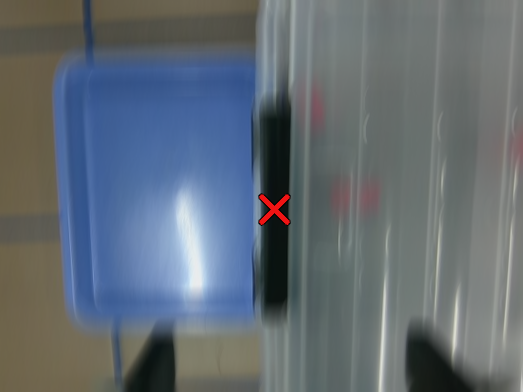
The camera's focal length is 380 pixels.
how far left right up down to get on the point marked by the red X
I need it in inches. 0.1 in to the left / 1.2 in up
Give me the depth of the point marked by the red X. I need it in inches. 12.5 in
